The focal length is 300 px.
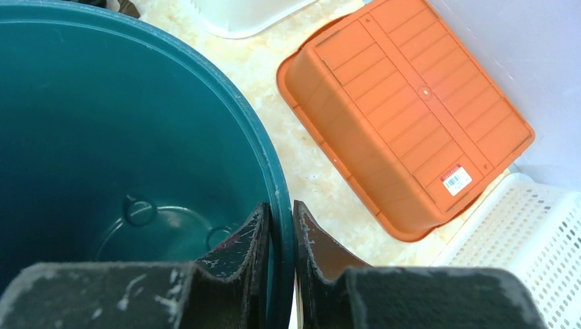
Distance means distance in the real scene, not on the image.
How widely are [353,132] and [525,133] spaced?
10.31 inches

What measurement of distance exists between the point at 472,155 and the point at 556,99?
0.494ft

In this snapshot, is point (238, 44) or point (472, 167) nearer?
point (472, 167)

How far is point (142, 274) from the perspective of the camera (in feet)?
0.111

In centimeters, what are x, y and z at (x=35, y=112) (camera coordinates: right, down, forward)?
(-16.4, -3.5, 18.8)

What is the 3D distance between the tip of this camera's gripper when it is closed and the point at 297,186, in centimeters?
33.5

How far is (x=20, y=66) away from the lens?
16.7 centimetres

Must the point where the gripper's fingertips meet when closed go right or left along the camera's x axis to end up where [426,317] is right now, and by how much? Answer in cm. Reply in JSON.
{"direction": "right", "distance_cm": 1.8}

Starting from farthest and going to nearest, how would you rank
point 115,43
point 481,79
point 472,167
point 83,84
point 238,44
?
point 238,44
point 481,79
point 472,167
point 83,84
point 115,43

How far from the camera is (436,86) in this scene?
17.02 inches

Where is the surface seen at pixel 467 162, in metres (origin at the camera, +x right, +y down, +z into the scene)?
(0.250, -0.005, 0.415)

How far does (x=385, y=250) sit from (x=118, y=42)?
0.457 m

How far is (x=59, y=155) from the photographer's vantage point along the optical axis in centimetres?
21.2

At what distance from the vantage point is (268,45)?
521 mm

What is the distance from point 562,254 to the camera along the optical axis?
418 millimetres

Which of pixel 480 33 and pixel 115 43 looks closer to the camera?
pixel 115 43

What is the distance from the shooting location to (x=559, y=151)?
46.7 centimetres

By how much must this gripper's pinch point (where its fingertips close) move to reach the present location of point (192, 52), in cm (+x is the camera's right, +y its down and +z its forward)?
(-4.8, -8.1, 0.7)

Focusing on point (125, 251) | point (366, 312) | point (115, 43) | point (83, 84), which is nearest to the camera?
point (366, 312)

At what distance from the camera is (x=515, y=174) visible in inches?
21.21

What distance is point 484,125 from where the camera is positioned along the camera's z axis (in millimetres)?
431

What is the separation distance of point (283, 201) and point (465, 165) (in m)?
0.376

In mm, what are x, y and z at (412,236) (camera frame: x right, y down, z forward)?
(201, 116, 489)

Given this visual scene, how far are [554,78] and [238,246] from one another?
20.60 inches

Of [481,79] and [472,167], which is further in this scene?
[481,79]

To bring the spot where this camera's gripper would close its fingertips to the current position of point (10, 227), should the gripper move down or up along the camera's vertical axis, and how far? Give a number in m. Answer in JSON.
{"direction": "down", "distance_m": 0.022}

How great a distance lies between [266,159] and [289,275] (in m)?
0.053
